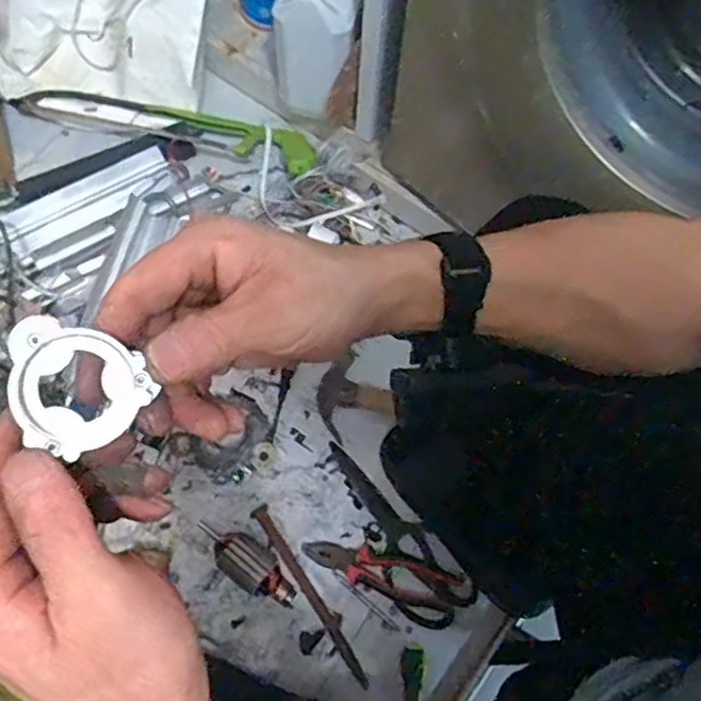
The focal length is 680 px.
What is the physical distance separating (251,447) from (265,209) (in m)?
0.369

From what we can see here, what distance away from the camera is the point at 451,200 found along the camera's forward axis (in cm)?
91.2

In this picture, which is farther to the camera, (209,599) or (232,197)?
(232,197)

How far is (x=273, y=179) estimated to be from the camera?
104.5 cm

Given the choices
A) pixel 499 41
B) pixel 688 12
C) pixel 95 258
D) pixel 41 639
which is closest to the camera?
pixel 41 639

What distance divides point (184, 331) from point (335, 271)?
72 millimetres

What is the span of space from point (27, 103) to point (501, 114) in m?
0.738

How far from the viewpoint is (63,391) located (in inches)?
10.40

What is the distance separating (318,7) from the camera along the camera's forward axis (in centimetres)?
81.8

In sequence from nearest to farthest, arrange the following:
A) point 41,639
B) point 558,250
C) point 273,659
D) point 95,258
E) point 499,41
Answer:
1. point 41,639
2. point 558,250
3. point 499,41
4. point 273,659
5. point 95,258

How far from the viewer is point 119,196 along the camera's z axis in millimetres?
996

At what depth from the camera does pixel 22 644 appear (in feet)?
0.736

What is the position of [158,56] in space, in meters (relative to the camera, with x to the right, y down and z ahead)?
(-0.288, -0.440, 1.017)

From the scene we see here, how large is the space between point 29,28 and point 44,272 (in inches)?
16.00

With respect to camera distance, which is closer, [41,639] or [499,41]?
[41,639]

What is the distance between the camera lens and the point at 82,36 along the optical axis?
3.478ft

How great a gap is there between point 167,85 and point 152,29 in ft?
0.260

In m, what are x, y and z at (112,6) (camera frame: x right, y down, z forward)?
(-0.366, -0.528, 1.044)

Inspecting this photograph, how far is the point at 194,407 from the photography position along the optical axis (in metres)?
0.289

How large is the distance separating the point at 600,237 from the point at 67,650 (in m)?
0.321

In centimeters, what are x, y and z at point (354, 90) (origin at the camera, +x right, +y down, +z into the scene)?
(0.5, -35.6, 92.7)

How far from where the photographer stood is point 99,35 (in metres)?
1.060
